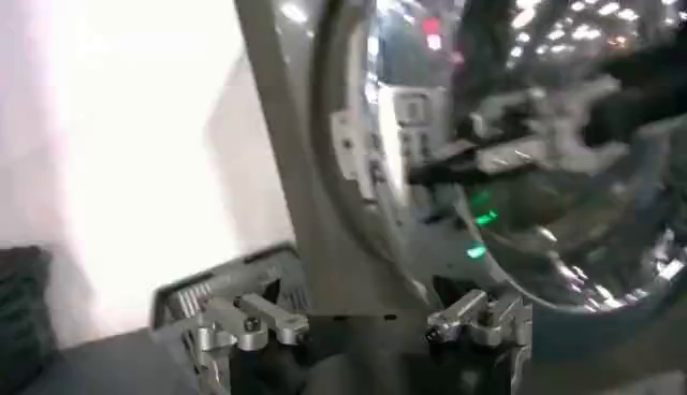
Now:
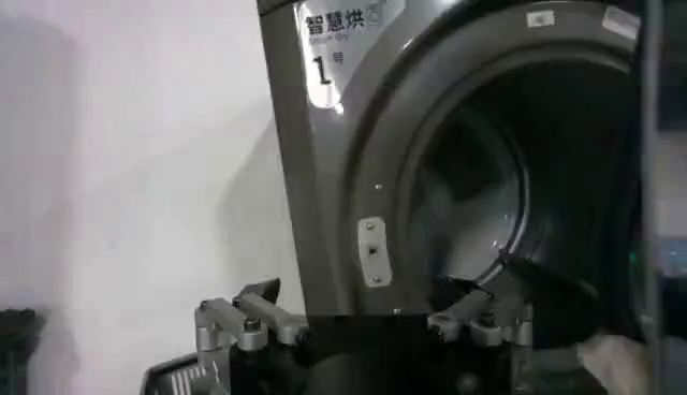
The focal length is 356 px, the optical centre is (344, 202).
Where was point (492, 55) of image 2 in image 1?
out of view
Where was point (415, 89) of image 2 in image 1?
out of view
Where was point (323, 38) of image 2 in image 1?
out of view
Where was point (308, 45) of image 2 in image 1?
out of view
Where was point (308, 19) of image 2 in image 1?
out of view
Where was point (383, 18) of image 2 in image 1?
out of view
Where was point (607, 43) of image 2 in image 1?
out of view
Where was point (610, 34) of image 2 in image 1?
out of view
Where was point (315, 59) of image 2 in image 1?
out of view
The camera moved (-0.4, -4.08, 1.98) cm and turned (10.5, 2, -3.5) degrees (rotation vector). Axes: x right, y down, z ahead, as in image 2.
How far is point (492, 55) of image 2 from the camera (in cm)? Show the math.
Same point in image 1: out of view, so can't triangulate
Depth by eye ~ 50.6 cm
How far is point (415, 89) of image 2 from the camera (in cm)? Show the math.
Same point in image 1: out of view, so can't triangulate
Depth by eye ~ 50.0 cm
